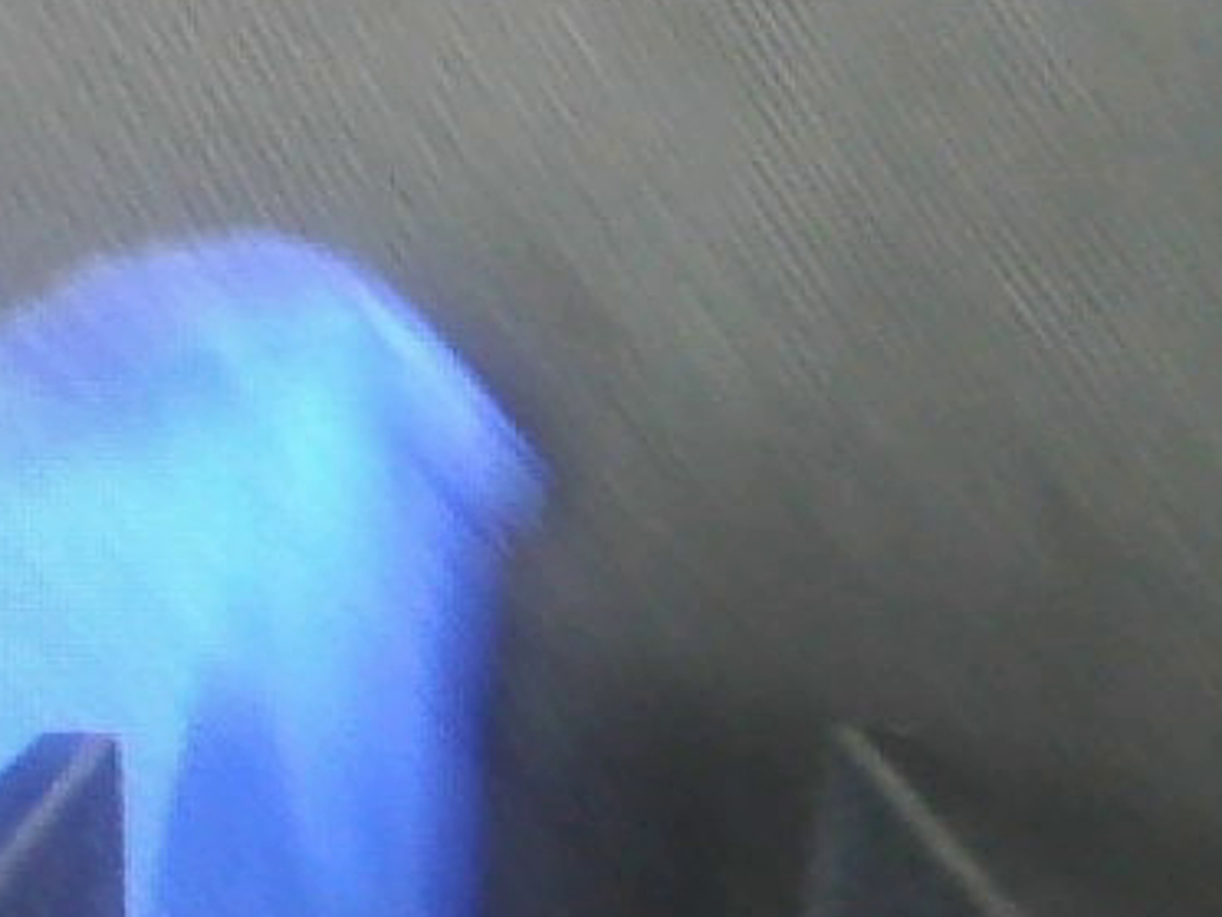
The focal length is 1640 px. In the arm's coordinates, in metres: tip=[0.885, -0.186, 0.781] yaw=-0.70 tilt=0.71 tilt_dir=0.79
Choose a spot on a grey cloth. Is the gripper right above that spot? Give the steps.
Grey cloth: at (934, 126)
Going straight down, the gripper lands at: (443, 872)
Offset right in the picture ≈ 0.050 m
Offset up in the picture ≈ 0.074 m
Picture right, in the arm's axes = (cos(yaw), sin(yaw)) = (cos(-0.70), sin(-0.70)) = (0.765, -0.644)
Picture up, in the arm's axes = (-sin(yaw), cos(yaw)) = (0.644, 0.765)
Move = offset right × picture right + offset up × picture up = 0.050 × (0.765, -0.644) + 0.074 × (0.644, 0.765) = (0.086, 0.024) m
Goal = tip + move = (0.885, -0.186) + (0.086, 0.024) = (0.971, -0.162) m
Length of the move = √(0.086² + 0.024²) = 0.089 m
Lined up (within 0.02 m)? 0.089 ≥ 0.02, so no
